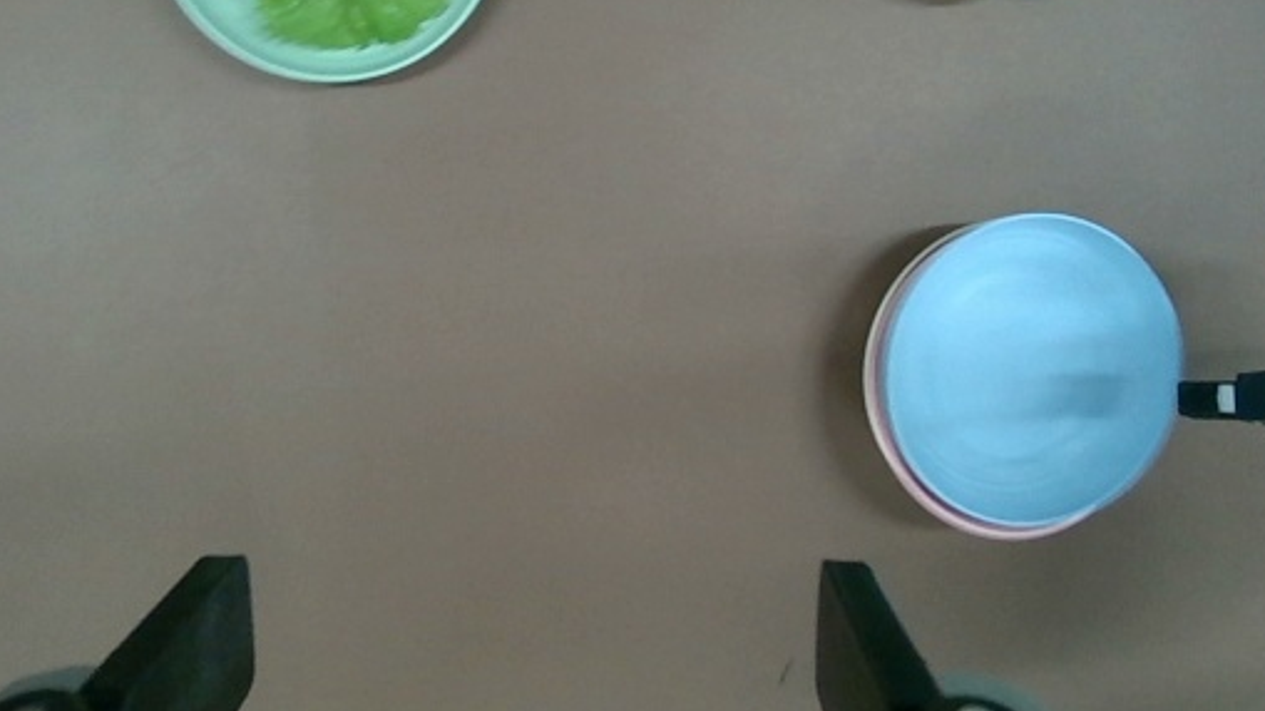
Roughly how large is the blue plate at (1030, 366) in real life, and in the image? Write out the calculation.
Actual size ≈ 20.1 cm
Edges: (1030, 215), (1030, 528)
Apparent size = 528 - 215 = 313 px
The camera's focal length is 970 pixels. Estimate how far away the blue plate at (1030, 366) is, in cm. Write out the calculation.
Depth = focal length · actual size / apparent size = 970 · 20.1 / 313 = 62.3 cm
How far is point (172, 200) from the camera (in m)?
0.569
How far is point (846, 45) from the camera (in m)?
0.621
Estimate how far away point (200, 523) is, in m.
0.580
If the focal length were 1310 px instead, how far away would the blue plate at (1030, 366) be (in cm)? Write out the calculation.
Depth = focal length · actual size / apparent size = 1310 · 20.1 / 313 = 84.1 cm
